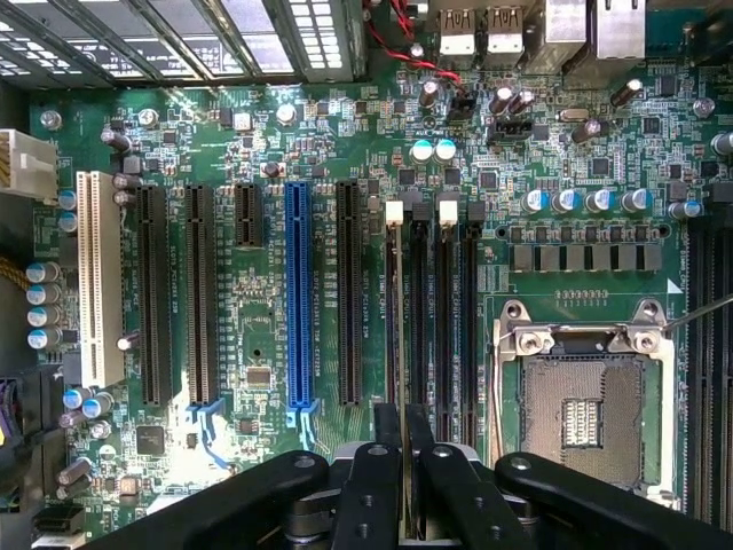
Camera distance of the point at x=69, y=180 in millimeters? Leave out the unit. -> 189
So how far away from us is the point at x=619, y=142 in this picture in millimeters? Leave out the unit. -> 183
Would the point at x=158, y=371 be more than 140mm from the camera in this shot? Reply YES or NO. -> YES
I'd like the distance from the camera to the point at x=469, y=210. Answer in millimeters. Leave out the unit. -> 167
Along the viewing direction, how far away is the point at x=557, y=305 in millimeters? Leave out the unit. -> 185
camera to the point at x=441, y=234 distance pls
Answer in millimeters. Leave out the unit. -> 177
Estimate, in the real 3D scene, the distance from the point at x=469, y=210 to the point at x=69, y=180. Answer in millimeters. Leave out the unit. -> 166
